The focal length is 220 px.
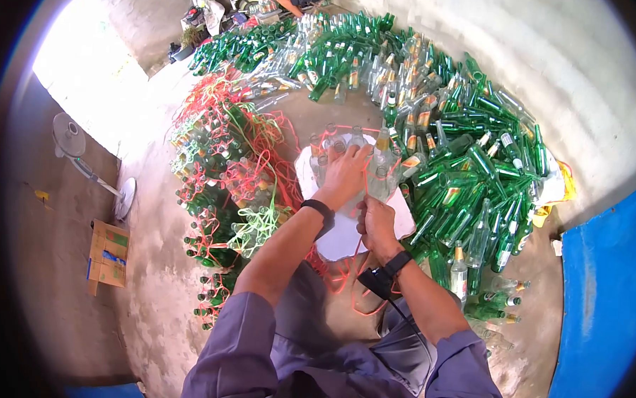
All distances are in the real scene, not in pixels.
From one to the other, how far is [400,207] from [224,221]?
702 mm

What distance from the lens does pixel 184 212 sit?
111.9cm

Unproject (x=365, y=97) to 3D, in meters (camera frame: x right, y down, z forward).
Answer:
(0.273, -0.612, 1.192)

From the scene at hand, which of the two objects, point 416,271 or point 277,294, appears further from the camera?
point 416,271

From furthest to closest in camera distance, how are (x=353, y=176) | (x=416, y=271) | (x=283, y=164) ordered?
(x=283, y=164), (x=353, y=176), (x=416, y=271)

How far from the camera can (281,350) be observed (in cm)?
38.8

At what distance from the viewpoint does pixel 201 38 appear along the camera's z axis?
2534 mm

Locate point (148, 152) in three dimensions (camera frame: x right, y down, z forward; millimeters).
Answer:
(-1574, -425, 1524)

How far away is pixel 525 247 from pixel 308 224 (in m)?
1.055

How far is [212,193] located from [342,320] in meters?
0.802

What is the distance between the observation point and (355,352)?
1.267 ft

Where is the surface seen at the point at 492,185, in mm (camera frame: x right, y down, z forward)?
(665, -56, 639)

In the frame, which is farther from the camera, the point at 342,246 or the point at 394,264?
the point at 342,246

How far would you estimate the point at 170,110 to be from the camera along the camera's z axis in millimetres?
1722

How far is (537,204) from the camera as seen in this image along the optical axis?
0.630m

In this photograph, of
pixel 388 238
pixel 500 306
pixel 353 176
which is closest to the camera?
pixel 388 238

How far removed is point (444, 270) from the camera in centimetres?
70.3

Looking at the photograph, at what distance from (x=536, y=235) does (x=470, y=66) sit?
0.959 m

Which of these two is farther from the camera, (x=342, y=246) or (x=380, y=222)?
(x=342, y=246)

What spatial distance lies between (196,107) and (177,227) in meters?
1.057

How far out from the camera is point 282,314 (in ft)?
1.365

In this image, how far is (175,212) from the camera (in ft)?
3.805

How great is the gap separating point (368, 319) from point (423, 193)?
57.6 cm
